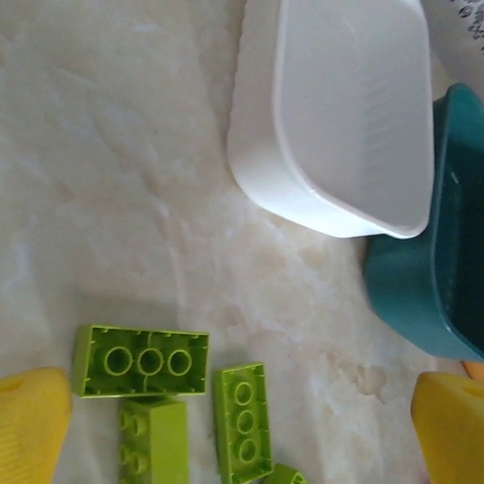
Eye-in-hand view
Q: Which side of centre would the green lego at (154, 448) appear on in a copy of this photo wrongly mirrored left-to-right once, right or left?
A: Right
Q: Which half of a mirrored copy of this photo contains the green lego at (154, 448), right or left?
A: Right
